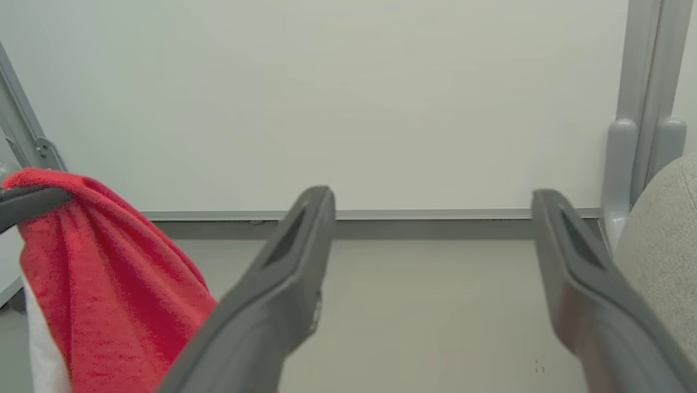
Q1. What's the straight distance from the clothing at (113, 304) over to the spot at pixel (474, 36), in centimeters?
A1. about 60.1cm

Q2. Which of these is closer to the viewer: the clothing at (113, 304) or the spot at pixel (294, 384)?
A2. the clothing at (113, 304)

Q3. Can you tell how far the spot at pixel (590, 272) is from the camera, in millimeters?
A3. about 80mm

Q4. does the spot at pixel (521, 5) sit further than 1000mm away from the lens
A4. nope

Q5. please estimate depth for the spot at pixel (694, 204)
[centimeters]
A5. about 35.3cm

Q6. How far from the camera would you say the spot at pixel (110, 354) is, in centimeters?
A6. about 16.9cm

